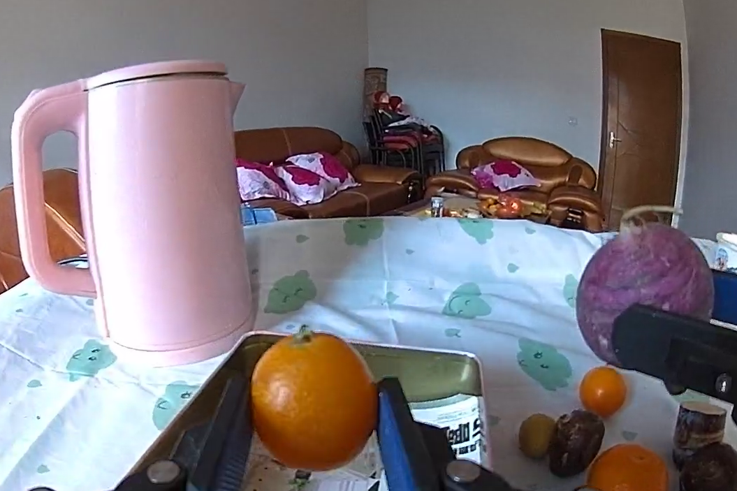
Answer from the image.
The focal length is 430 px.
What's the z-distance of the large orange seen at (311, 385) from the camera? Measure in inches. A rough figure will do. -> 4 inches.
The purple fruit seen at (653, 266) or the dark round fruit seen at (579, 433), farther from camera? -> The dark round fruit.
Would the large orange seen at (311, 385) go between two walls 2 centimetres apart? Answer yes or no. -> No.
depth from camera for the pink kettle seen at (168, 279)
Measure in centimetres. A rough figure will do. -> 30 centimetres.
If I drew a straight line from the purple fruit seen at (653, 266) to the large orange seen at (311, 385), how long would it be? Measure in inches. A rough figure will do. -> 4 inches.
